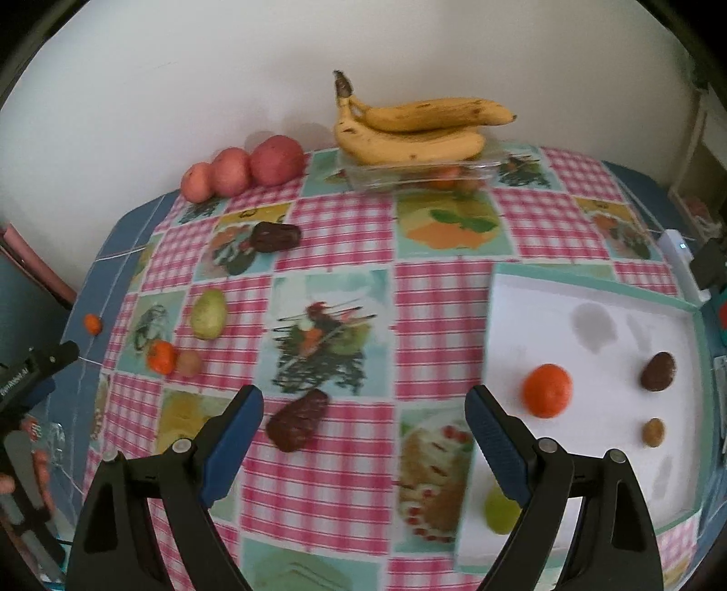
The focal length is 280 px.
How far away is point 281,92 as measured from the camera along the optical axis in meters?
0.315

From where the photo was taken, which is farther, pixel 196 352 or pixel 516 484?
pixel 196 352

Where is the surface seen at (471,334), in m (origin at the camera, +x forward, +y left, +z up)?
(0.216, -0.089, -0.018)

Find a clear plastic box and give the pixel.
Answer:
[422, 175]

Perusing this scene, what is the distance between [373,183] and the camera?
0.911ft

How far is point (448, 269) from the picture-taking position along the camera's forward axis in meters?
0.242

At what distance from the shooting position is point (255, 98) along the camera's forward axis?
0.320m

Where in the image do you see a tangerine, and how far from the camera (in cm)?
(546,389), 15.2 cm

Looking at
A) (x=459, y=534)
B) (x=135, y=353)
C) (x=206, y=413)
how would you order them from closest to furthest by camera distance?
(x=459, y=534)
(x=206, y=413)
(x=135, y=353)

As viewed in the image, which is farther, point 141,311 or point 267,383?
point 141,311

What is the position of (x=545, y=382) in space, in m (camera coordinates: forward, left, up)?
(0.154, -0.123, -0.047)

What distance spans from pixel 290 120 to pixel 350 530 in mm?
517

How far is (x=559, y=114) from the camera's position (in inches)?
10.70

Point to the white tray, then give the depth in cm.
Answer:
(522, 296), 21.7 cm

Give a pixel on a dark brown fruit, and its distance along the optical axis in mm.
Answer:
(298, 425), 182 mm

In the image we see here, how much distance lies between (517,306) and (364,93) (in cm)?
35.3

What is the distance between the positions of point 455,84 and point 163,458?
0.470 m

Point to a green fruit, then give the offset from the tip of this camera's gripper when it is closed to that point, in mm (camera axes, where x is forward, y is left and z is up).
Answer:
(500, 511), offset (9, -93, -99)

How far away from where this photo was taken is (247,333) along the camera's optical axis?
10.01 inches

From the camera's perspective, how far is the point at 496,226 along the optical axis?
25.7cm

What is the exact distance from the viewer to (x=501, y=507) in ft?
0.457
